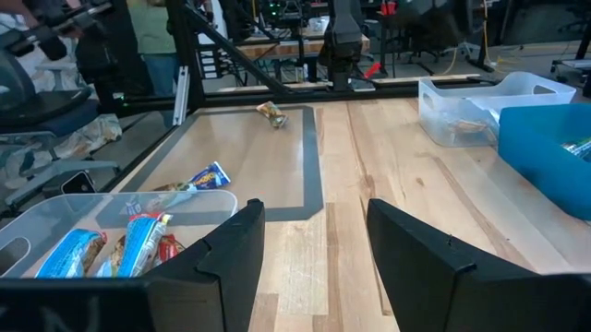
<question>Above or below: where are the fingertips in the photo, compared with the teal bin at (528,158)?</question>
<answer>Below.</answer>
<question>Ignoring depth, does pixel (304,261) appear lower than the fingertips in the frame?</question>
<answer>Yes.</answer>
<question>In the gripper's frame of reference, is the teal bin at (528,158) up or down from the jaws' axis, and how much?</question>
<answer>6.8cm down.</answer>
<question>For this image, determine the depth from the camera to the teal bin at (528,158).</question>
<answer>37.5cm.</answer>
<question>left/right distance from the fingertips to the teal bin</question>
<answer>28.6cm right.</answer>
